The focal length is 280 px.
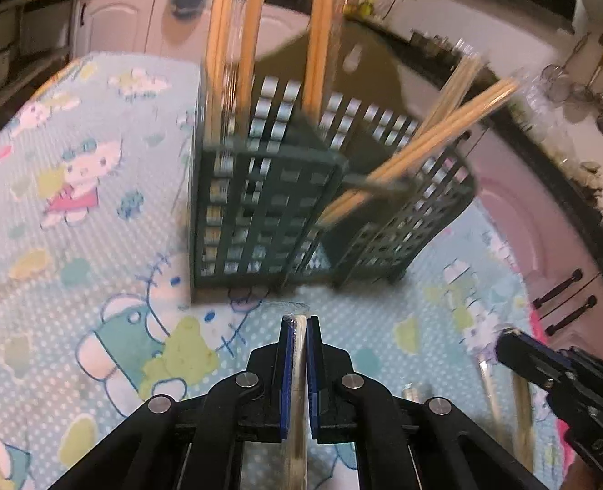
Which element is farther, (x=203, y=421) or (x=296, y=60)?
(x=296, y=60)

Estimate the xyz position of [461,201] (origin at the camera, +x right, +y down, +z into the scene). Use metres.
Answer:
(0.117, -0.033, 0.180)

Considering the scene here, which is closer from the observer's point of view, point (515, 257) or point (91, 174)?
point (91, 174)

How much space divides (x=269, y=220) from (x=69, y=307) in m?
0.139

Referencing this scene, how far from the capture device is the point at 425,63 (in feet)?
2.028

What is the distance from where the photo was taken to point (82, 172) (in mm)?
193

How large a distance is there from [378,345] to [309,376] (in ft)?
0.432

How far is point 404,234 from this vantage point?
196mm

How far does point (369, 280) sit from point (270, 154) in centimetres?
16.0

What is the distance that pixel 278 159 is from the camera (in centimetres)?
11.3

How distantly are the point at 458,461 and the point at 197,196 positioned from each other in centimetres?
13.0

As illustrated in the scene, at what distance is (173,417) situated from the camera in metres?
0.062

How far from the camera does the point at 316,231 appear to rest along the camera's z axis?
0.162 meters

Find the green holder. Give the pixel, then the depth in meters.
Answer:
(267, 214), 0.139 meters

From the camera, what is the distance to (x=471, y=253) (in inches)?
13.27

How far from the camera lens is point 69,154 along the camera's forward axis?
0.653 ft

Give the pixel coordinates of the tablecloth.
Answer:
(49,260)

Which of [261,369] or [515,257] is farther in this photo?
[515,257]

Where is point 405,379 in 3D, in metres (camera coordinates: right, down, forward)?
(0.079, 0.101, 0.185)
